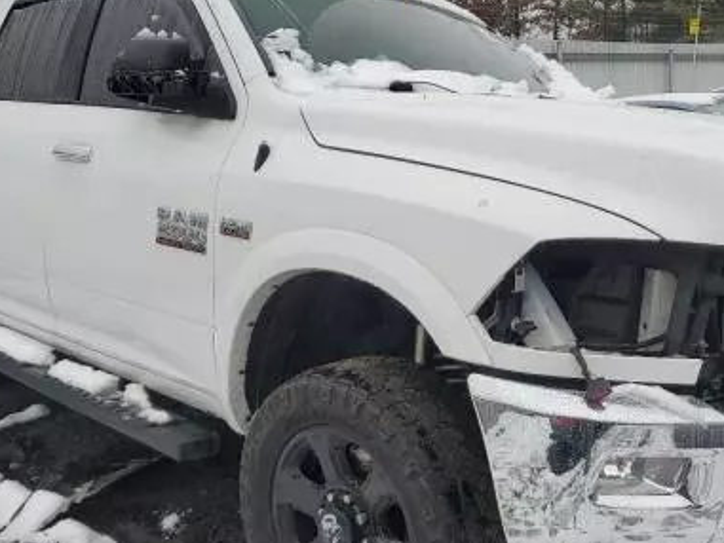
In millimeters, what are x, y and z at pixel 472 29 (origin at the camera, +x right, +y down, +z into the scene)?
(465, -1013, 4039)

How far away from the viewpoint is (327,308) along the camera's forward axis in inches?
115

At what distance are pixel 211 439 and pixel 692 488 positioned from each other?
162cm

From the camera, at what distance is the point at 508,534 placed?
2123mm

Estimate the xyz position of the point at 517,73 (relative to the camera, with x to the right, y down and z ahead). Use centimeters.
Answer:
(62, -78, 379)

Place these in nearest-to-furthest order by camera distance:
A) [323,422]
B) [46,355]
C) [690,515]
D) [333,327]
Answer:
[690,515] < [323,422] < [333,327] < [46,355]

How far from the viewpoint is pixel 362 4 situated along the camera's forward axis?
3.58 meters

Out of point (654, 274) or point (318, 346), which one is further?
point (318, 346)

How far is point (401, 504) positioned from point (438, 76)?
1.53 meters

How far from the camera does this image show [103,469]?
405 centimetres

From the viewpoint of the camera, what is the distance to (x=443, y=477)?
2.22 m

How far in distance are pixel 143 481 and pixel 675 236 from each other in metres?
2.70

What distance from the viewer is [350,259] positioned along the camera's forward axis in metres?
2.42

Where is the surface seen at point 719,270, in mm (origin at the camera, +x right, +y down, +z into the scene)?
(787, -2, 2062)

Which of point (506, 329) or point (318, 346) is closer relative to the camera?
point (506, 329)

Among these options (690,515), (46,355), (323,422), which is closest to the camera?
(690,515)

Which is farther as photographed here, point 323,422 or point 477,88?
point 477,88

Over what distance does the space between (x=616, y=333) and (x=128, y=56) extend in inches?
63.4

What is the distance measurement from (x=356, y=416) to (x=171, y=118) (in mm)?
1321

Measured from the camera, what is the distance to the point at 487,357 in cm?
212

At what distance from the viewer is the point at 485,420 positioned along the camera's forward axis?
2.11 m

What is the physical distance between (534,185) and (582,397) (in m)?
0.51

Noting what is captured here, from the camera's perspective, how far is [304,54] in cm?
308
